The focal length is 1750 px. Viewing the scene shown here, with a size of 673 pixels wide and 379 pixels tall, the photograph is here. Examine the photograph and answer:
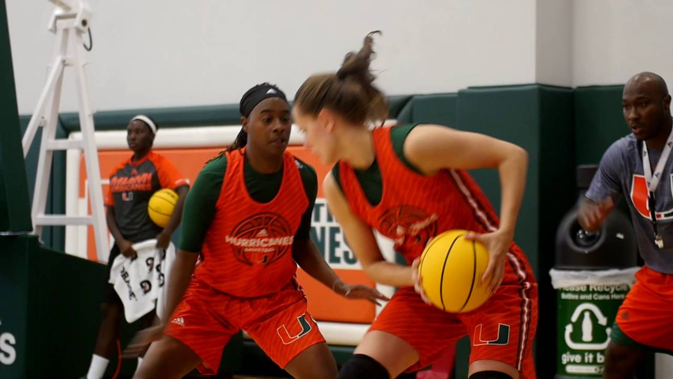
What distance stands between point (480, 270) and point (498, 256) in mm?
89

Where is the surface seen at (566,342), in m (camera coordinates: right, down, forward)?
(1.36, 0.91, 10.35)

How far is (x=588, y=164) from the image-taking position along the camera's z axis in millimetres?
11117

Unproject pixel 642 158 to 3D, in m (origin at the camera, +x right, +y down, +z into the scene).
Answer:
(1.46, -0.15, 8.37)

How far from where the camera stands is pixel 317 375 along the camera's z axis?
6.96 m

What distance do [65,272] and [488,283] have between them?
5618 mm

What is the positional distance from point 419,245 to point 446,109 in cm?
562

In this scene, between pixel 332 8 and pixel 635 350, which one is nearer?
pixel 635 350

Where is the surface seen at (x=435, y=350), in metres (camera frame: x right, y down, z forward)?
(0.35, 0.57, 6.25)

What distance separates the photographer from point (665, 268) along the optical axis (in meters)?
8.25

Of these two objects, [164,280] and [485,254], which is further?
[164,280]

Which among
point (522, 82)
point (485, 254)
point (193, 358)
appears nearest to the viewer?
point (485, 254)

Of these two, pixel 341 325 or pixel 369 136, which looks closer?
pixel 369 136

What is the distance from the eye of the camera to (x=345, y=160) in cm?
610

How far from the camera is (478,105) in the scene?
11.3 metres

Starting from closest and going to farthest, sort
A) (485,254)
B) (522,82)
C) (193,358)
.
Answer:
(485,254), (193,358), (522,82)

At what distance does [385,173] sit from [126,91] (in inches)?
362

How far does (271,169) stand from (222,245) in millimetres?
409

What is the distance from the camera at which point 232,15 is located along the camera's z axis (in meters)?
13.9

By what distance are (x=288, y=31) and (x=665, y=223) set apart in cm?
567

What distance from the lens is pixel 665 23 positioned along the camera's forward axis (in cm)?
1095

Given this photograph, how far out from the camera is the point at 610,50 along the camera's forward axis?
11.3 m

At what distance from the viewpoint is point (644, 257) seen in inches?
337
